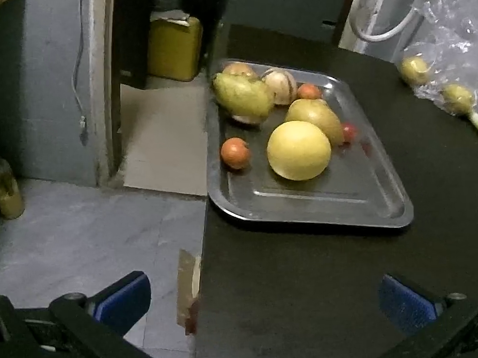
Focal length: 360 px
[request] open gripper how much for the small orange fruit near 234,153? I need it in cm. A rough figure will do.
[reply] 3 cm
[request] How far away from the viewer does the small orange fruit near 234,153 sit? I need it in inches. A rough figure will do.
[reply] 13 in
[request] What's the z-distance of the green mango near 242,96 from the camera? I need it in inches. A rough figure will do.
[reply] 15 in
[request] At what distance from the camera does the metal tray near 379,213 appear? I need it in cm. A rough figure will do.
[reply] 35 cm
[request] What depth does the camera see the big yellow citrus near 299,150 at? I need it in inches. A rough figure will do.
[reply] 13 in
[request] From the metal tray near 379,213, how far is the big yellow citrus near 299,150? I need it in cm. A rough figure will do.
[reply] 11 cm
